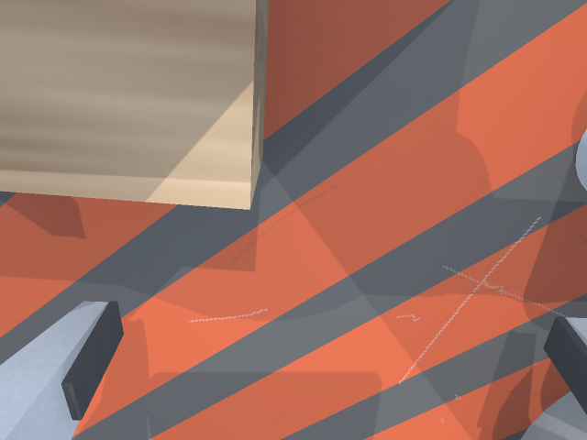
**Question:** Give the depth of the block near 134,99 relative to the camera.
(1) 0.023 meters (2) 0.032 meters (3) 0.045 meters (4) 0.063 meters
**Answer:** 4

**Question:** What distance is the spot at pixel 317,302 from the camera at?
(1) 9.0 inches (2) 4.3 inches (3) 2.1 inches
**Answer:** 2

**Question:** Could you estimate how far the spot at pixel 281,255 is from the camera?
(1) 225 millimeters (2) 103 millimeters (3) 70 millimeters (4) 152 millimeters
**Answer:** 2

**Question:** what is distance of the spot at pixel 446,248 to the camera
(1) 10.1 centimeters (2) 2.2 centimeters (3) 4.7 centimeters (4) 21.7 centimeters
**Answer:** 1

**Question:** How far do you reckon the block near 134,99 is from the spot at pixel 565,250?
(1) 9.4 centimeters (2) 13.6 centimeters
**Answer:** 1

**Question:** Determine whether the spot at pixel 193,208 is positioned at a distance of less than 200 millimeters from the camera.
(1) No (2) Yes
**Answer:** 2

